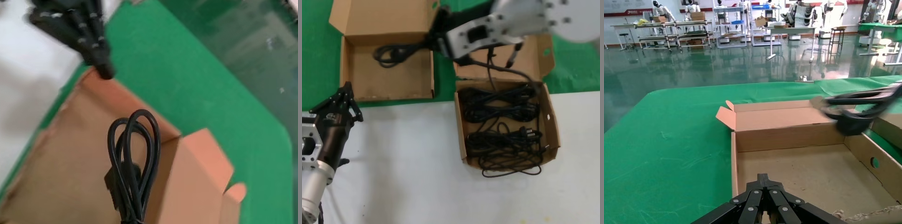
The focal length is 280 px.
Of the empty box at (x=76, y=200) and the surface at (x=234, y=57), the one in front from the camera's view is the empty box at (x=76, y=200).
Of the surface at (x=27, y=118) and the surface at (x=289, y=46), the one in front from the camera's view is the surface at (x=27, y=118).
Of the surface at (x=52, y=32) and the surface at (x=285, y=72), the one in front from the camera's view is the surface at (x=52, y=32).
